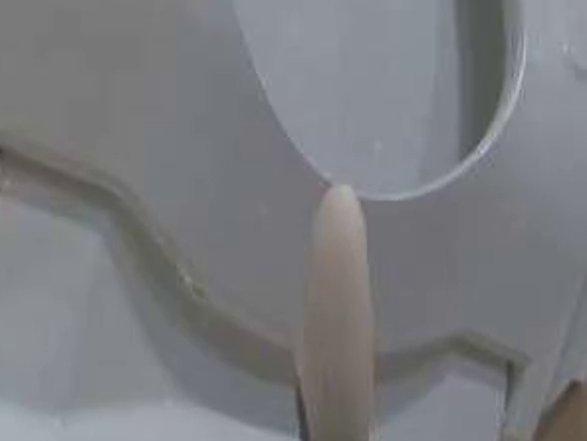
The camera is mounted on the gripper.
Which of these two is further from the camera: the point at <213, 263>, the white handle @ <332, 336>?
The point at <213, 263>
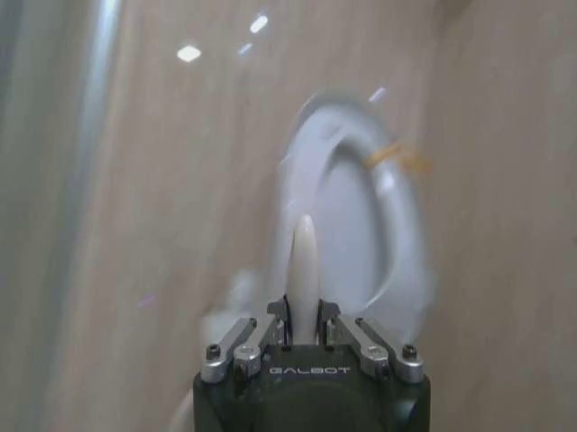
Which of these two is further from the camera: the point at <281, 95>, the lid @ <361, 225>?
The point at <281, 95>
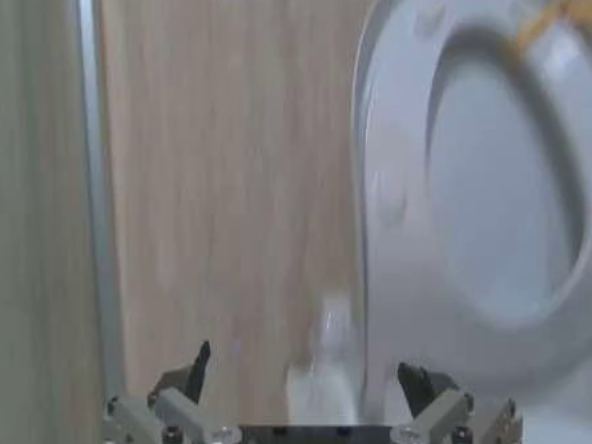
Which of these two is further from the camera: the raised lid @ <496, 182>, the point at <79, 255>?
The point at <79, 255>
